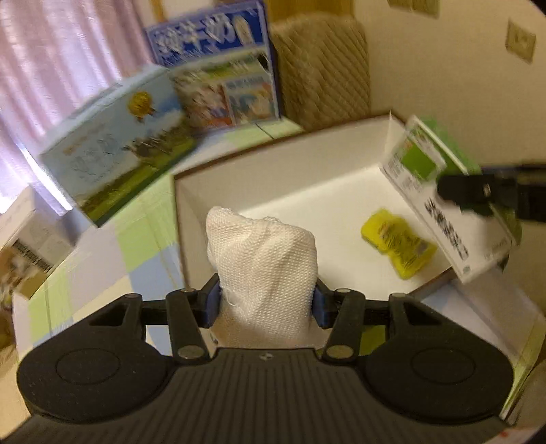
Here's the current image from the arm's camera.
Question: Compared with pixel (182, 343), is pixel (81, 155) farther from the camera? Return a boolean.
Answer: True

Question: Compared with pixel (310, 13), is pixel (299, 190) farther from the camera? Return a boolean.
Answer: False

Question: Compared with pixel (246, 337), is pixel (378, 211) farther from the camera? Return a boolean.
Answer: True

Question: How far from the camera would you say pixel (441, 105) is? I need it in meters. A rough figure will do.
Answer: 0.61 m.

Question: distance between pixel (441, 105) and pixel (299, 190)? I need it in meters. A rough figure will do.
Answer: 0.62 m.

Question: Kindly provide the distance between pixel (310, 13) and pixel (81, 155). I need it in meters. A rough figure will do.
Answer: 0.68 m.

